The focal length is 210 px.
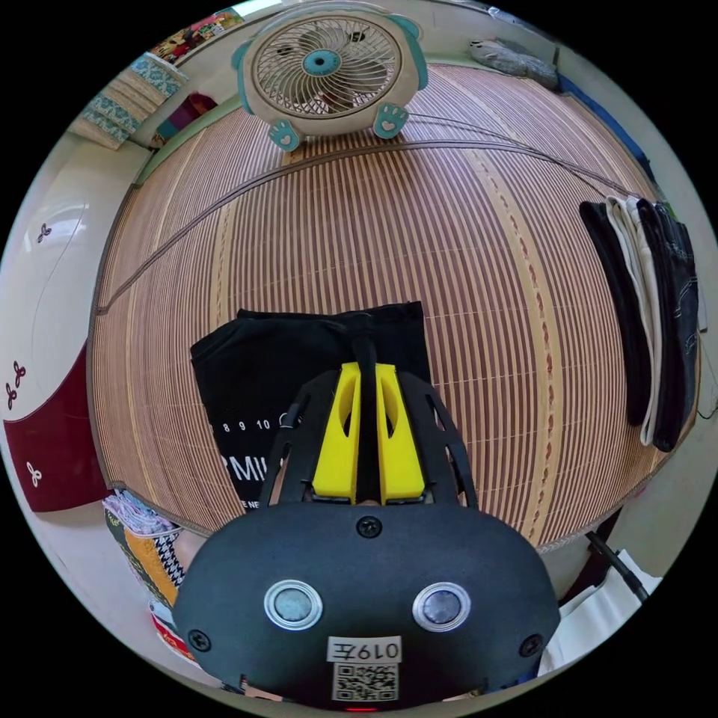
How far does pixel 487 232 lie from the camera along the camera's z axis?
0.256m

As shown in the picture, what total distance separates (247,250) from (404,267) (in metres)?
0.290

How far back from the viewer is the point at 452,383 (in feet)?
0.891

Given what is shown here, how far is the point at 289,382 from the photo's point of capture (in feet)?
0.907

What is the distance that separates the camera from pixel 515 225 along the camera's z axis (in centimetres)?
24.5

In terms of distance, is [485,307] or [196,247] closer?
[485,307]

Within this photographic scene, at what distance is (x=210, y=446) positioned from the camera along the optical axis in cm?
34.4

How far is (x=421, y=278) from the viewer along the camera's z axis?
0.276 meters

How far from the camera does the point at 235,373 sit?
276 millimetres

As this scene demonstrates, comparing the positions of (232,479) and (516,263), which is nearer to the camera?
(516,263)

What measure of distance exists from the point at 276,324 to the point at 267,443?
0.185 meters

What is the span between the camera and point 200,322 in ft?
1.127

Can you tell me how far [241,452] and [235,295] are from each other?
0.276 metres

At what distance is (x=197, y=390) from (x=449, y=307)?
18.98 inches

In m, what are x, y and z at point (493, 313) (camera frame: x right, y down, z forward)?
(0.183, -0.073, 0.259)

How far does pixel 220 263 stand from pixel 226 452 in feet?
1.194

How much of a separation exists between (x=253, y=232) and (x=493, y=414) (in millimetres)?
516

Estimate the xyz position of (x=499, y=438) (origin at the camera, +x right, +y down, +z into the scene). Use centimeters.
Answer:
(19.9, 10.9, 25.9)

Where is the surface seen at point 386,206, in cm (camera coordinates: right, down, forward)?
(3.6, -25.5, 28.3)

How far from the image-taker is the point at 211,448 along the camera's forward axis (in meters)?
0.344

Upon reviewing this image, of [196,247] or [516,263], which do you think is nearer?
[516,263]
